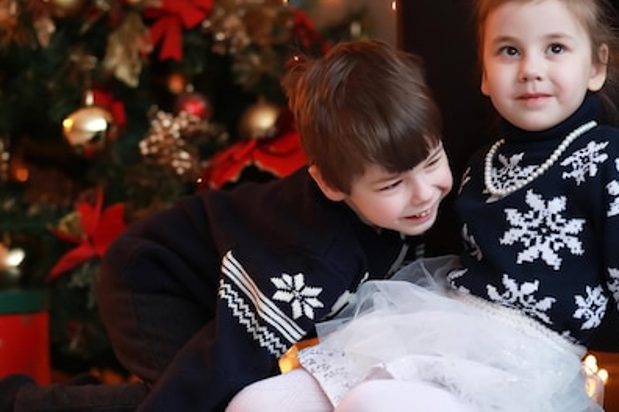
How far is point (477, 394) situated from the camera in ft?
4.49

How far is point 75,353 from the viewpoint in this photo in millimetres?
2106

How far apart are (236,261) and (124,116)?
70cm

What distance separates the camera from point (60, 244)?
2080 millimetres

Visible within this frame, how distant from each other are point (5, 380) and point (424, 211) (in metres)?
0.56

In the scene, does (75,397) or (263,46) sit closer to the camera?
(75,397)

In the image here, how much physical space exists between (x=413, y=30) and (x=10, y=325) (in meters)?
0.68

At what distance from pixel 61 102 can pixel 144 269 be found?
55cm

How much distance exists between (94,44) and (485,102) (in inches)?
27.9

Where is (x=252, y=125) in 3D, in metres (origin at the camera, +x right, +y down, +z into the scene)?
(-0.09, -0.12, 2.03)

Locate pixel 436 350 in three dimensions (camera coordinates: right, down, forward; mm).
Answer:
(133, 151, 1394)

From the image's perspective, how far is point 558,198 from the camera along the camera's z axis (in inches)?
55.8

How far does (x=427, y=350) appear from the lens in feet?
4.59

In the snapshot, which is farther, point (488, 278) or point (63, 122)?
point (63, 122)

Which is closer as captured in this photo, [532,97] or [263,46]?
[532,97]

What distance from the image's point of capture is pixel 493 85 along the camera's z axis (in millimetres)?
1456

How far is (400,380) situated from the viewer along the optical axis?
1376 millimetres

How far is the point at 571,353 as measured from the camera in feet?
4.67

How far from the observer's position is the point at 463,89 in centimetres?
168

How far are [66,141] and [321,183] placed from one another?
2.74 ft

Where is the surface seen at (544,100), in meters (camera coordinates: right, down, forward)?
(0.25, -0.11, 1.43)
